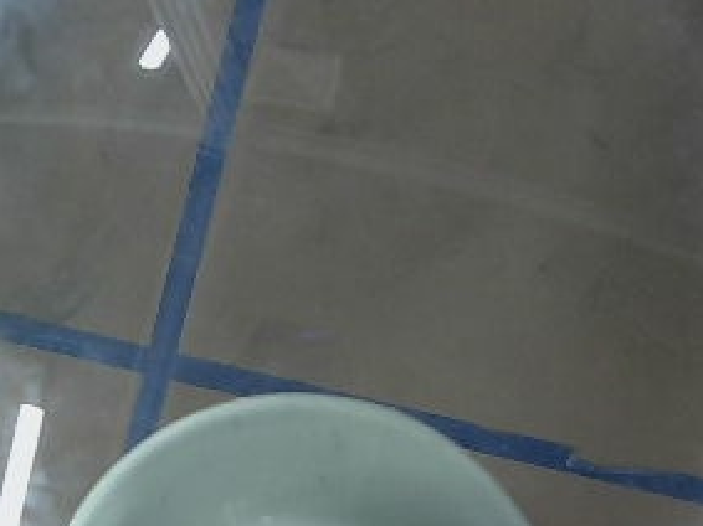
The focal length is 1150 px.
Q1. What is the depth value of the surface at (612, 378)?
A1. 41.5 cm

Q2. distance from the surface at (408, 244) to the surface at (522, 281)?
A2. 4.1 cm

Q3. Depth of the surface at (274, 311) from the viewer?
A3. 37.8 cm

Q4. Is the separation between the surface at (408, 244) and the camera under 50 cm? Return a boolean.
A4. True

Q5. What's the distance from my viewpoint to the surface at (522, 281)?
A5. 38.1 cm

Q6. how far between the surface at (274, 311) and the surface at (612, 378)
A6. 12.3 cm

